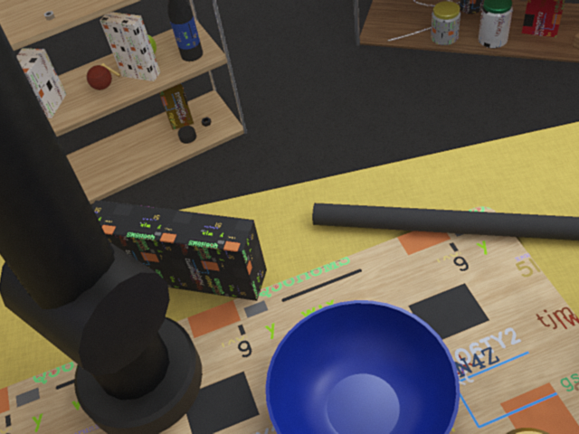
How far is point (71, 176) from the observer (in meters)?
0.421

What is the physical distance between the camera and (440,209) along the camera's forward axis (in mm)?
729

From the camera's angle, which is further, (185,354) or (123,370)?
(185,354)

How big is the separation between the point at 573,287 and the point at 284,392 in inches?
11.85

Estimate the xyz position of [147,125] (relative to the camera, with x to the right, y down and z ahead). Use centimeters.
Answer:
(-42.4, -27.5, 199.6)

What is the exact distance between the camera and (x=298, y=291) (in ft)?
2.241

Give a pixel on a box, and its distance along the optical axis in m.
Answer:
(189, 247), 0.630 m

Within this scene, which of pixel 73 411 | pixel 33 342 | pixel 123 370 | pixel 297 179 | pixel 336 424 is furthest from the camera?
pixel 297 179

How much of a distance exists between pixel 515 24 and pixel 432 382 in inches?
70.42

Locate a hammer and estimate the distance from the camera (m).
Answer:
(507, 225), 0.677 m

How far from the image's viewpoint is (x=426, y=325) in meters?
0.581

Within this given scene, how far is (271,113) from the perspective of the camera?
1985 mm

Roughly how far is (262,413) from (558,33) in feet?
6.010

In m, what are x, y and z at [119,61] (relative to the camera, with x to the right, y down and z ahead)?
(-0.431, -0.397, 1.694)

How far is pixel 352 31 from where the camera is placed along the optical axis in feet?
7.174

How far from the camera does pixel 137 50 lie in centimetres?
164.0

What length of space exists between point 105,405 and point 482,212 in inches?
16.27

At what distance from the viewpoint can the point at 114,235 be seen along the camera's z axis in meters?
0.647

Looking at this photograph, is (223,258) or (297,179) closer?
(223,258)
